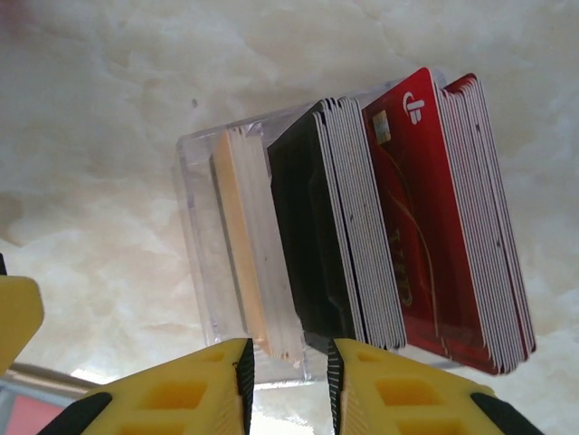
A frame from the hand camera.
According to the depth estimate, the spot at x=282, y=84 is 0.186 metres from the camera.
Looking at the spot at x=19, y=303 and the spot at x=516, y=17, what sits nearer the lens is the spot at x=19, y=303.
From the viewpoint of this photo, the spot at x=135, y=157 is 0.187 metres away.
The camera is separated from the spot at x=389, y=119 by 0.123 metres.
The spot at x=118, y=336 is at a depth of 0.186 metres.
